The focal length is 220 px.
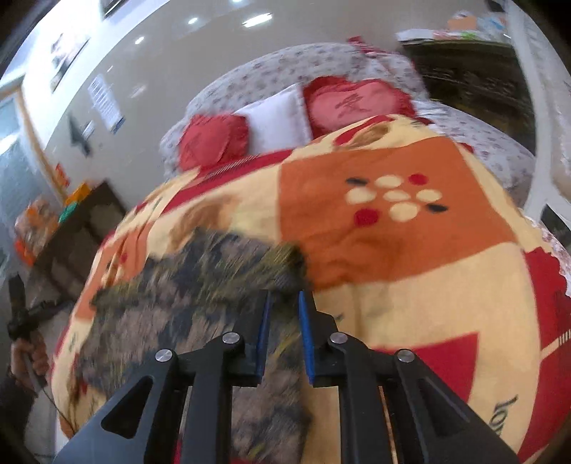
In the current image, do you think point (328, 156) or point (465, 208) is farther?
point (328, 156)

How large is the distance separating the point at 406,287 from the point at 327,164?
0.740ft

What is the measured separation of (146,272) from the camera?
1.061 ft

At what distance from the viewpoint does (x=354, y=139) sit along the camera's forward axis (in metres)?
0.436

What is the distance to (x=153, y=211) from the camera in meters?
0.488

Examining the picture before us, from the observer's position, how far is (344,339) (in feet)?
0.251

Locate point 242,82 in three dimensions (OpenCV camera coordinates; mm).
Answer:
(-195, -700, 782)

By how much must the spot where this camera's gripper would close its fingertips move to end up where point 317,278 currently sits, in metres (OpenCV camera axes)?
(0.036, 0.009, 0.122)

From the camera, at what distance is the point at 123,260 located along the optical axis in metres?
0.427

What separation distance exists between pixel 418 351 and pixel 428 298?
5.7 cm

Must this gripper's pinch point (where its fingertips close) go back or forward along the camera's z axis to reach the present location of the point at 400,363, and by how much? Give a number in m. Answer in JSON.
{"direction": "back", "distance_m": 0.068}

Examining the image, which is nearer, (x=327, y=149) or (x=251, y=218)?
(x=251, y=218)

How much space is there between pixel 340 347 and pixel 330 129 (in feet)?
2.631

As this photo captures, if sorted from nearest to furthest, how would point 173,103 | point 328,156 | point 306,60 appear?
1. point 328,156
2. point 306,60
3. point 173,103

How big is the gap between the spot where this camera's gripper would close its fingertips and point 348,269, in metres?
0.143

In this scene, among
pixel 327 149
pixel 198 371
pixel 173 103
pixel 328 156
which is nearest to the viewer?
pixel 198 371

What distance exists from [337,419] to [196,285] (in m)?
0.233

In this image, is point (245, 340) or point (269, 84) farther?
point (269, 84)

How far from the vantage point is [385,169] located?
1.042 feet

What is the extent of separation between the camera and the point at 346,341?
75 millimetres

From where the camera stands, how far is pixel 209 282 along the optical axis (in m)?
0.267

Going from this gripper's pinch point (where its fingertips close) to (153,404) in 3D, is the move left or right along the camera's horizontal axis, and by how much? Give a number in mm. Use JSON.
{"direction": "left", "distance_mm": 39}

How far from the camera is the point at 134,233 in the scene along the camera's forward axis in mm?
457

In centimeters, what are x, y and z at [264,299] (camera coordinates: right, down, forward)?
(-1.1, 2.9, 10.4)

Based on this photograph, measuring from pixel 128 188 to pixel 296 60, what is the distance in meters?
1.673

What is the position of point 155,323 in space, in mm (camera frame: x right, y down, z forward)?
(-185, 119, 254)

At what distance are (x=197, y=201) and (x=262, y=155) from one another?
185 mm
